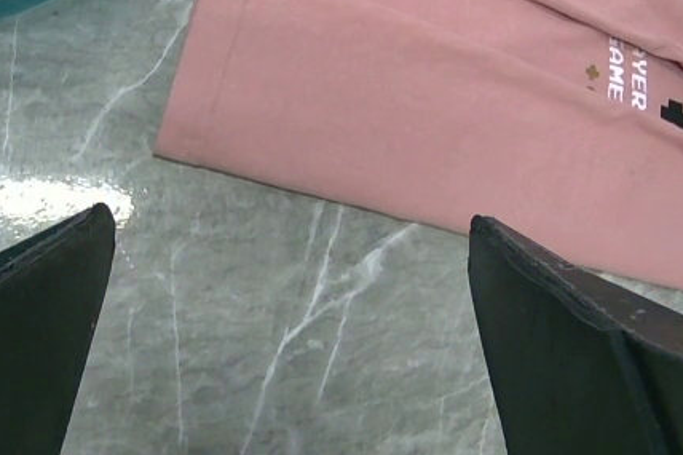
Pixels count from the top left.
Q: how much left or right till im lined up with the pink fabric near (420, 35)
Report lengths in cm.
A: Around 7.0cm to the right.
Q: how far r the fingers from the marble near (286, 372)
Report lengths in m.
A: 0.207m.
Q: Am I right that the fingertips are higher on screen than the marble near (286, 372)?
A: Yes.
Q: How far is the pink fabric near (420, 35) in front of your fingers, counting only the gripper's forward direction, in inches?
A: 8.9in.
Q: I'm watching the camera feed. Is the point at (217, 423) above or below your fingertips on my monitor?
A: The point at (217, 423) appears below the fingertips in the camera image.
